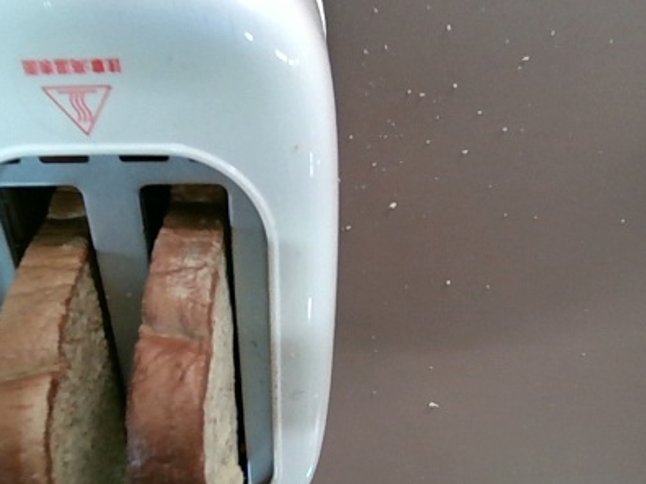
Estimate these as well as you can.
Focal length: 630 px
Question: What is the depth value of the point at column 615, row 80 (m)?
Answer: Somewhere near 0.339 metres.

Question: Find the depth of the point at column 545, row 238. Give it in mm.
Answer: Approximately 380 millimetres.

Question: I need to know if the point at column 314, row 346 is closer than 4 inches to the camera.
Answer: no

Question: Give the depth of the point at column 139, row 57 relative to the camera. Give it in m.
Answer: Its depth is about 0.159 metres.

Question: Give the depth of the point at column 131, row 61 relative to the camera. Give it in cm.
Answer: It's 15.9 centimetres away.

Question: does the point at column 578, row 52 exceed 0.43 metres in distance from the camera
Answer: no

